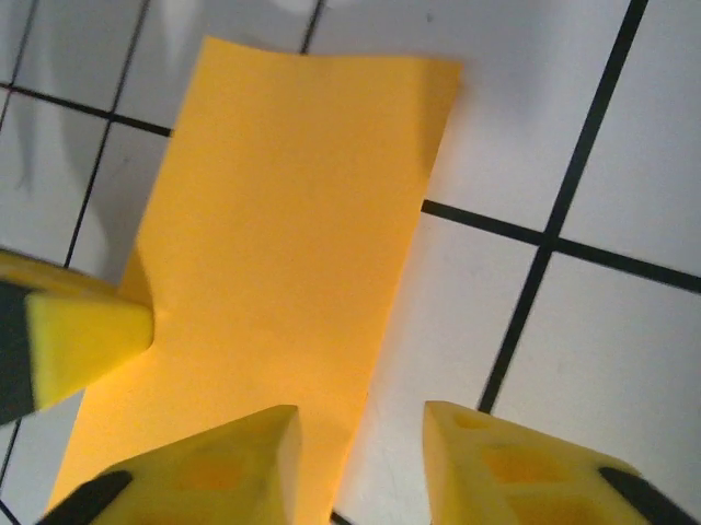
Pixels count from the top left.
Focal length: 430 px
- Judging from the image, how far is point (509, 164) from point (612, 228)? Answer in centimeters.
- The actual distance between point (509, 164) and point (612, 228) is close to 3.1 cm.
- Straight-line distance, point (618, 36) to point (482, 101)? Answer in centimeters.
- Between point (618, 36) and point (482, 101), the distance is 3.6 cm.
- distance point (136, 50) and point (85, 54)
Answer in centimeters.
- The distance from point (136, 50) to point (85, 54) is 4.0 cm.
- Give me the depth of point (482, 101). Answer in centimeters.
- The z-distance from the camera to point (482, 101) is 12.5 cm.
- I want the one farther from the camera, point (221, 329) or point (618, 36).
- Between point (221, 329) and point (618, 36), the object deeper in the scene is point (221, 329).
